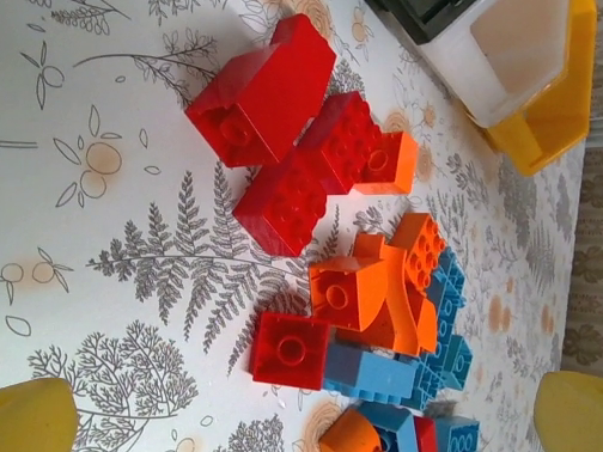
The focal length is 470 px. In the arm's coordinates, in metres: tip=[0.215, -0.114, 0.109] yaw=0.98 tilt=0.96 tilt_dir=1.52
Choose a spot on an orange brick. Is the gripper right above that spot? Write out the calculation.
Orange brick: pixel (352, 451)
Going straight down, the gripper lands at: (77, 327)
Offset right in the picture ≈ 0.143 m
Offset up in the picture ≈ -0.096 m
Picture right, in the arm's axes = (cos(yaw), sin(yaw)) = (cos(0.98), sin(0.98)) = (0.557, 0.830)
Picture up, in the arm's axes = (-sin(yaw), cos(yaw)) = (-0.830, 0.557)
Move = offset right * picture right + offset up * picture up = 0.143 * (0.557, 0.830) + (-0.096) * (-0.830, 0.557) = (0.159, 0.065) m
Goal = tip + move = (0.215, -0.114) + (0.159, 0.065) = (0.374, -0.049) m
Distance to move = sqrt(0.159^2 + 0.065^2) = 0.172 m
Lined up (within 0.02 m)? 0.172 >= 0.02, so no
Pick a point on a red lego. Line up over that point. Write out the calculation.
Red lego: pixel (290, 344)
Going straight down, the gripper lands at: (77, 327)
Offset right in the picture ≈ 0.092 m
Offset up in the picture ≈ -0.024 m
Picture right, in the arm's axes = (cos(yaw), sin(yaw)) = (cos(0.98), sin(0.98)) = (0.557, 0.830)
Picture up, in the arm's axes = (-sin(yaw), cos(yaw)) = (-0.830, 0.557)
Move = offset right * picture right + offset up * picture up = 0.092 * (0.557, 0.830) + (-0.024) * (-0.830, 0.557) = (0.071, 0.063) m
Goal = tip + move = (0.215, -0.114) + (0.071, 0.063) = (0.286, -0.051) m
Distance to move = sqrt(0.071^2 + 0.063^2) = 0.095 m
Lined up before the move (within 0.02 m)? 0.095 >= 0.02, so no
